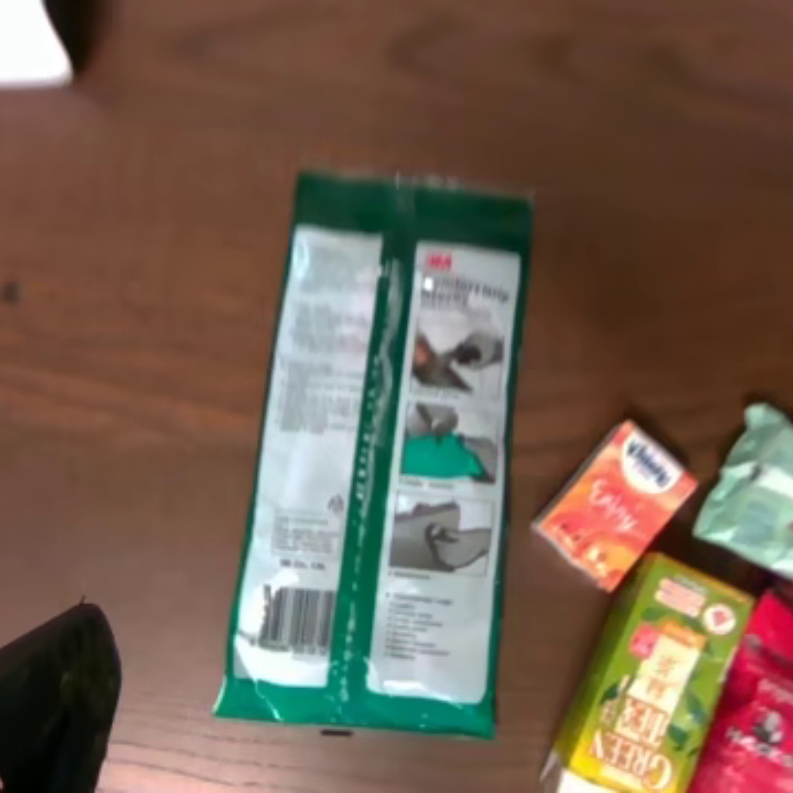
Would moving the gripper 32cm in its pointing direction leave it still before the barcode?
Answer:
No
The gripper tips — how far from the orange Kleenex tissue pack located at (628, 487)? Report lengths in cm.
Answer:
Roughly 29.2cm
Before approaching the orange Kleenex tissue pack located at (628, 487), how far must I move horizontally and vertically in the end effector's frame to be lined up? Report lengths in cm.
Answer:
Right 8.7cm and down 12.8cm
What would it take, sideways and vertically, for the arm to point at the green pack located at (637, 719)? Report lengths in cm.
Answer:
Right 8.5cm and down 21.4cm
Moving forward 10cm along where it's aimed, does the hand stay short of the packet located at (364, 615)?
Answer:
Yes
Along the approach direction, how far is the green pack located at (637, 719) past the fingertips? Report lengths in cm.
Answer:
Roughly 17.6cm
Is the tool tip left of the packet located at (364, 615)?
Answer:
No
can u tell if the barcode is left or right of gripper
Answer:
Left
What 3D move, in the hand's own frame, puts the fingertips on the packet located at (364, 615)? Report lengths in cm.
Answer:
Left 4.9cm, down 18.1cm and forward 21.0cm
